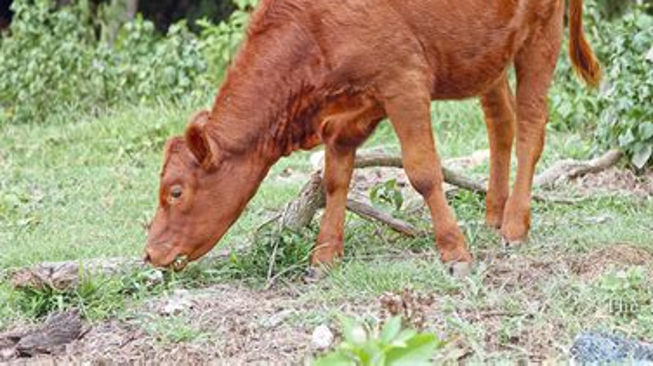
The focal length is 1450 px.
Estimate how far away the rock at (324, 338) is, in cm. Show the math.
Opposite edges: (322, 323), (322, 349)
Real size ~ 10.2 cm
Size in the image = 349 - 323 = 26 px
Depth = focal length * real size / size in the image = 1450 * 10.2 / 26 = 568.8 cm
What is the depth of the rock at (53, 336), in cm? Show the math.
Opposite edges: (18, 356), (79, 313)
Real size ~ 31.6 cm
Size in the image = sqrt((79 - 18)**2 + (356 - 313)**2) = 75 px
Depth = focal length * real size / size in the image = 1450 * 31.6 / 75 = 610.9 cm
